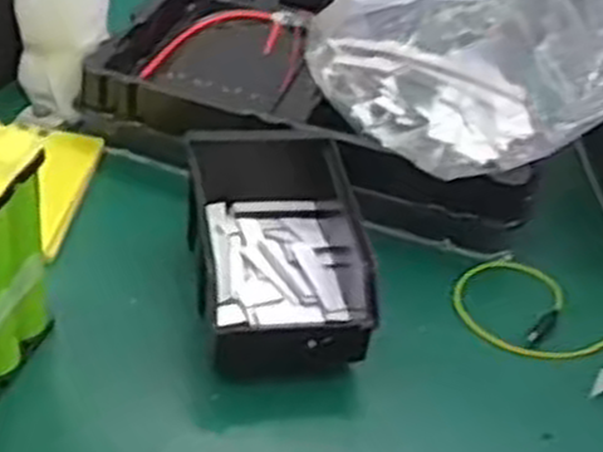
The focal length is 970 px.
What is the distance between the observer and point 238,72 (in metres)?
0.80

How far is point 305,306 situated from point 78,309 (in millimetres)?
150

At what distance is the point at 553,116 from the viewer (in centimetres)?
71.1

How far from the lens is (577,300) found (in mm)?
681

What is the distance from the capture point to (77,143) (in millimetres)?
735

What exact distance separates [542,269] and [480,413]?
145 millimetres

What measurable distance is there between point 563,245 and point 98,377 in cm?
35.0

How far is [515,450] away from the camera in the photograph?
593 millimetres

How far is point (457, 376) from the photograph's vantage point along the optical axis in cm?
62.6

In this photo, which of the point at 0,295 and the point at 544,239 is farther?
the point at 544,239

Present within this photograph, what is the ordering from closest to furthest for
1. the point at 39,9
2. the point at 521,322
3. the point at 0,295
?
the point at 0,295 < the point at 521,322 < the point at 39,9

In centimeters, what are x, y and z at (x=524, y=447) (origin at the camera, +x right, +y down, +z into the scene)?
(13.1, 13.3, 59.4)

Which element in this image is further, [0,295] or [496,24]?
[496,24]

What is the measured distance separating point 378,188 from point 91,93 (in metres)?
0.23

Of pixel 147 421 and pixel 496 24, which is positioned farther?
pixel 496 24

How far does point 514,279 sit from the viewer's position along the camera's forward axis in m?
0.70

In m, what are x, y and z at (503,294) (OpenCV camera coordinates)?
(0.137, 0.048, 0.687)

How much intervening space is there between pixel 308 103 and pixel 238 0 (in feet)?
0.73

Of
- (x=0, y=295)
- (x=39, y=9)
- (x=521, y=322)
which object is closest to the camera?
(x=0, y=295)

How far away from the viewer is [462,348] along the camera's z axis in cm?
64.4

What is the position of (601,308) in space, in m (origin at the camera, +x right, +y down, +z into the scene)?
(0.198, 0.055, 0.672)

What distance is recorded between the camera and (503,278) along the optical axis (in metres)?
0.70

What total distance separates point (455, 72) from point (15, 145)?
1.176ft
